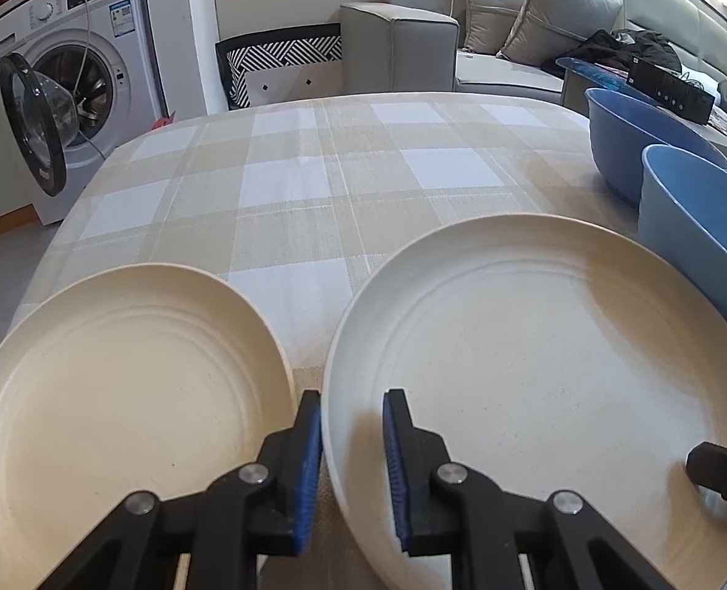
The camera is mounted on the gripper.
- Say the depth of the surface at (340,330). No need to be exact. Say it as you would aloud.
- fifteen centimetres
- Between the surface at (511,137) and the surface at (473,425), which is at greater depth?
- the surface at (511,137)
- what is distance of the surface at (258,299) to the camera
No need to be exact. Say it as you would aloud.
- twenty-one centimetres
